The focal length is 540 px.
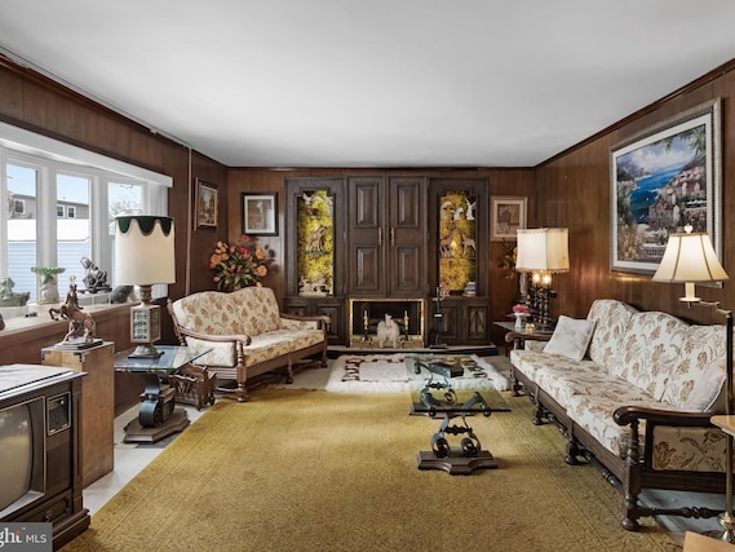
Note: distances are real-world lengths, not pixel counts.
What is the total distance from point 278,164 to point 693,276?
17.4 ft

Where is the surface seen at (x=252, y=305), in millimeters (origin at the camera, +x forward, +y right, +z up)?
(6033, -1288, -333)

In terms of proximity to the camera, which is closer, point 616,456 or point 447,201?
point 616,456

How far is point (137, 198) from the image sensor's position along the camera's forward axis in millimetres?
5078

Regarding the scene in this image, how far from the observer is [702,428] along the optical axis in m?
2.60

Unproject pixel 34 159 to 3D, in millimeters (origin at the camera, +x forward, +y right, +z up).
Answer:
(3841, -2363, 825)

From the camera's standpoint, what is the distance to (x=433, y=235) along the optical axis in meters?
7.06

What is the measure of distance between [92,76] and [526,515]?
3.65m

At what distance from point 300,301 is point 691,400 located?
4.94m

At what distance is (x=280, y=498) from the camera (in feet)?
9.62

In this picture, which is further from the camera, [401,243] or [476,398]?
[401,243]

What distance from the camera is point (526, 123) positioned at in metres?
4.66

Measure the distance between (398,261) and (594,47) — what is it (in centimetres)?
424

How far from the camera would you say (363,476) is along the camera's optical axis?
3.21 m

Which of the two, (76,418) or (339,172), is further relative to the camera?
(339,172)

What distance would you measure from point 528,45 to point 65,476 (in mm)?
3162

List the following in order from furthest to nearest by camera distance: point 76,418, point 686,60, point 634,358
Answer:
1. point 634,358
2. point 686,60
3. point 76,418

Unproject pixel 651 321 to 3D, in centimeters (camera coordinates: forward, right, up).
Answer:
(376, 201, -32)

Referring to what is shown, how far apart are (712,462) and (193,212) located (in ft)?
17.2

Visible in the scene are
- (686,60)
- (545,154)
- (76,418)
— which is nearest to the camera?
(76,418)

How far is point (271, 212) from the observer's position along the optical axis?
711 cm

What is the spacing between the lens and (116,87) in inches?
144

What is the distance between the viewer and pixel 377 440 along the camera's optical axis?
3.82 m
